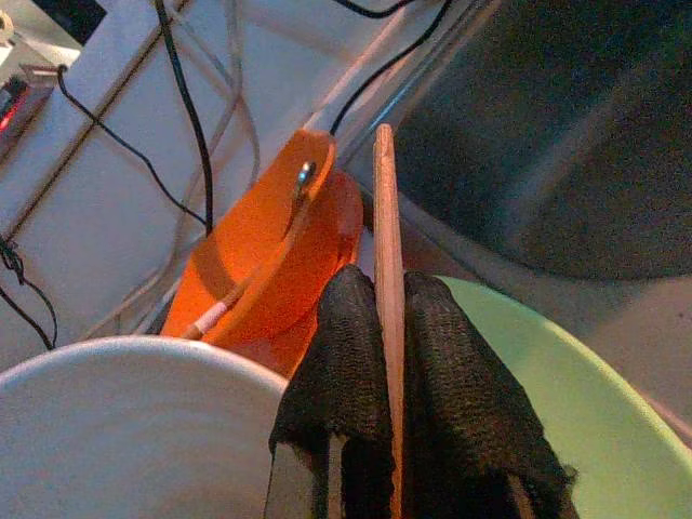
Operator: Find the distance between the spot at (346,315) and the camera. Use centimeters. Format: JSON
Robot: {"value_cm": 7.5}
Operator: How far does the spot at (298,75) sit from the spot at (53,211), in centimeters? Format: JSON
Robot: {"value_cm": 27.5}
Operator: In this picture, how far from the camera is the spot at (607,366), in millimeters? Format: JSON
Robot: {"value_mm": 121}
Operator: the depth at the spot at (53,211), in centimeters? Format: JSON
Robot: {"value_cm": 43.0}
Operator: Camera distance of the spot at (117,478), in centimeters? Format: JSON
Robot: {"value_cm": 16.4}
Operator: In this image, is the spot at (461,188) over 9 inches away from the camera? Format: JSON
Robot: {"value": true}
